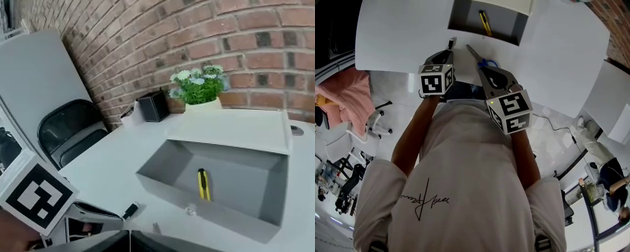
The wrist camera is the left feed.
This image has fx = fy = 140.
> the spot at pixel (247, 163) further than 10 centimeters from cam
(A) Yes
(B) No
(A)
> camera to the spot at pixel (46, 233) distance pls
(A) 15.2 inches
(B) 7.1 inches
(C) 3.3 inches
(C)
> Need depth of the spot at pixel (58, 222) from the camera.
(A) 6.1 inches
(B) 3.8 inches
(B)
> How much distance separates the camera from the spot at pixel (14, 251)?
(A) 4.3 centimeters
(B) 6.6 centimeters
(B)
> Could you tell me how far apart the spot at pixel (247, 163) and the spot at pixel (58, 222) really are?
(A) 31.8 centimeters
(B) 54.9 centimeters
(A)
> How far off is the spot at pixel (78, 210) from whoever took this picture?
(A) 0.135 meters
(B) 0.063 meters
(A)
